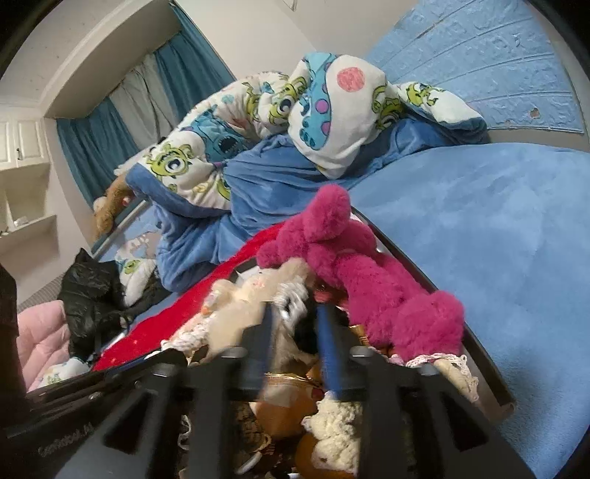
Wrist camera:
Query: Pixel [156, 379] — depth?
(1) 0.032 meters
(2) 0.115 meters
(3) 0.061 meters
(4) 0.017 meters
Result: (3) 0.061 meters
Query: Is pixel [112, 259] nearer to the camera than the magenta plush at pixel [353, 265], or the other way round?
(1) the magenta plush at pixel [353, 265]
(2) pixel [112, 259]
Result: (1) the magenta plush at pixel [353, 265]
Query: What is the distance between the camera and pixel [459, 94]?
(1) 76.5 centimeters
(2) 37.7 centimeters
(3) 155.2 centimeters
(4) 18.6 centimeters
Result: (2) 37.7 centimeters
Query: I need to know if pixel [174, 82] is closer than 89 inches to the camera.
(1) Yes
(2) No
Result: (1) Yes
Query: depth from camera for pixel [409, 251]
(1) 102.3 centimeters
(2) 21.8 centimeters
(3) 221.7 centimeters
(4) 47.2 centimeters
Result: (2) 21.8 centimeters
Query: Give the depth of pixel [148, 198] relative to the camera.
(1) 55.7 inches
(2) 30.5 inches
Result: (2) 30.5 inches
